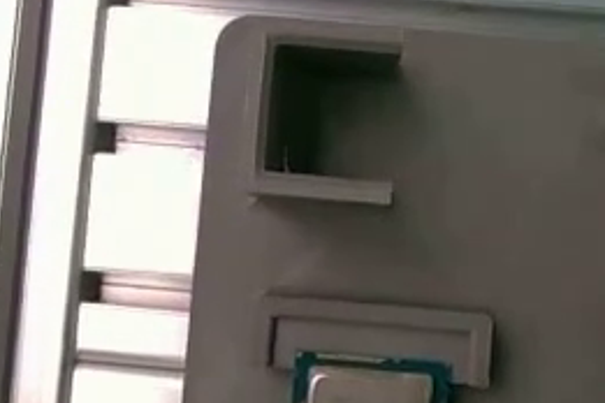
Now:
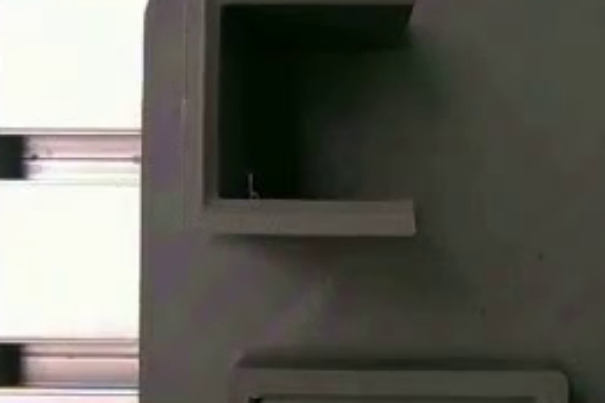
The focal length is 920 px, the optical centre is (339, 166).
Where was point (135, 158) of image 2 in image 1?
[197, 146]
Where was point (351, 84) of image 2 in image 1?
[358, 104]
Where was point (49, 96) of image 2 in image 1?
[140, 96]
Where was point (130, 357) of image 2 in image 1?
[184, 289]
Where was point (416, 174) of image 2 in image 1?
[399, 171]
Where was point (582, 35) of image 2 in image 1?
[525, 82]
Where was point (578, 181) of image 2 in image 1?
[514, 185]
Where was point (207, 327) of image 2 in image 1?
[243, 269]
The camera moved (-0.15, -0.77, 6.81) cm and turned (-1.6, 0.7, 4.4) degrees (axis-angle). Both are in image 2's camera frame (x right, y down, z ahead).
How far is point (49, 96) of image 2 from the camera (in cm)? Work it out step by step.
In image 1: (140, 96)
Lens distortion: small
Without the rotation = (140, 96) rotated by (1.6, -0.7, -4.4) degrees = (122, 86)
Shift in x = 122 − 49 = 73 px
Pixels from centre = 122 − 339 = -217 px
Depth = (focal length × move right − pixels from centre × move ahead) ÷ shift = (920 × (-0.15) − (-217) × 6.81) ÷ 73 = (-138 − (-1477.77)) ÷ 73 = 1339.77 ÷ 73 = 18.4 cm
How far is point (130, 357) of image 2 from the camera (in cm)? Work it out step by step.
In image 1: (184, 289)
Lens distortion: small
Without the rotation = (184, 289) rotated by (1.6, -0.7, -4.4) degrees = (182, 275)
Shift in y = 275 − 357 = -82 px
Pixels from centre = 275 − 166 = 109 px
Depth = (focal length × move down − pixels from centre × move ahead) ÷ shift = (920 × (-0.77) − 109 × 6.81) ÷ (-82) = (-708.4 − 742.29) ÷ (-82) = -1450.69 ÷ (-82) = 17.7 cm
